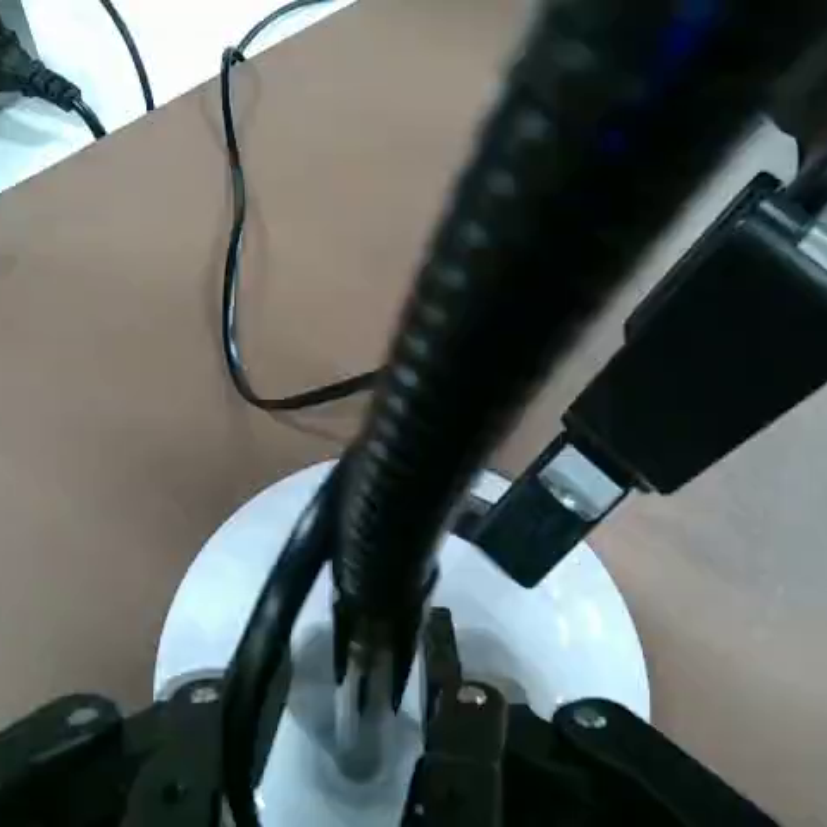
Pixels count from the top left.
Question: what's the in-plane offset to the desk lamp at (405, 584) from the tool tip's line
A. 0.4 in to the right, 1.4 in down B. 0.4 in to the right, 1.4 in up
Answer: B

